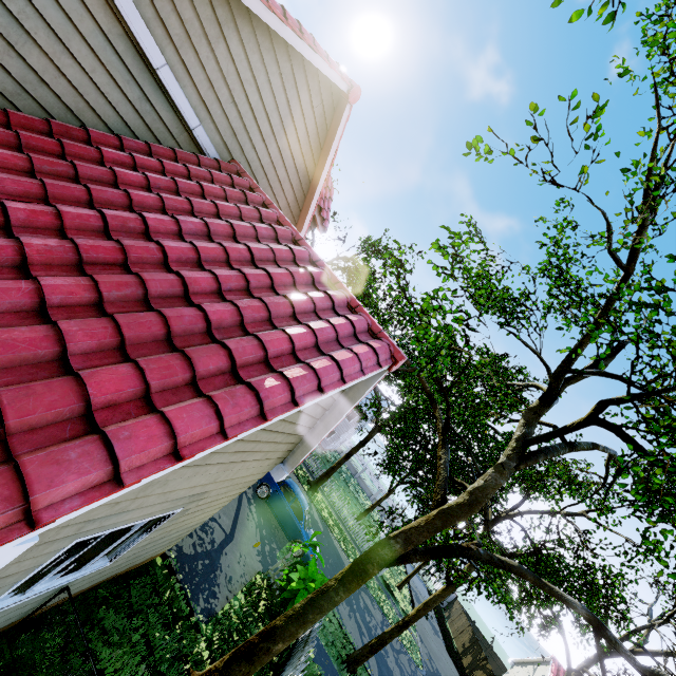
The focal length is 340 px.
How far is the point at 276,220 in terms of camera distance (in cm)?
624

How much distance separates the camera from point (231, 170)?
664 cm

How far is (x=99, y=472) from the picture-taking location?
232 centimetres

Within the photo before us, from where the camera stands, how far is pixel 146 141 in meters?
5.55

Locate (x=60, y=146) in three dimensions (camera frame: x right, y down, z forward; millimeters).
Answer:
(-3602, -2490, 4391)

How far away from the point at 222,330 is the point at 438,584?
5552cm

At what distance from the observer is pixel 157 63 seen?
4.94m

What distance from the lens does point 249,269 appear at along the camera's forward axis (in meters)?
4.67

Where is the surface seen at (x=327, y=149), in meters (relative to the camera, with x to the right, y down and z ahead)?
(-0.24, -4.44, 7.95)

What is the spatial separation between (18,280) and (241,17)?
511 centimetres

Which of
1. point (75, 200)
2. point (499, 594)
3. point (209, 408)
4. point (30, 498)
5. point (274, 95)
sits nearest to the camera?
point (30, 498)

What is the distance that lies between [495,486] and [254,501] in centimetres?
1111

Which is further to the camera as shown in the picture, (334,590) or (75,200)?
(334,590)

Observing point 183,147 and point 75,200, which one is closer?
point 75,200

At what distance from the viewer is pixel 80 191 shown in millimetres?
4012

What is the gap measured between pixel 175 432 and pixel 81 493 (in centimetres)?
67

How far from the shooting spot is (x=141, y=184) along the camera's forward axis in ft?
15.7

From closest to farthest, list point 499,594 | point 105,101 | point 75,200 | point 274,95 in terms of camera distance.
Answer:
point 75,200
point 105,101
point 274,95
point 499,594

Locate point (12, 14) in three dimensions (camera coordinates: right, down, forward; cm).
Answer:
(-372, -370, 386)

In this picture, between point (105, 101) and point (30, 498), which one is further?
point (105, 101)

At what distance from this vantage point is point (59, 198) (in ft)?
12.6

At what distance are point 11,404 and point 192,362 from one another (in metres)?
1.26

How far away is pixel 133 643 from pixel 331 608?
341cm
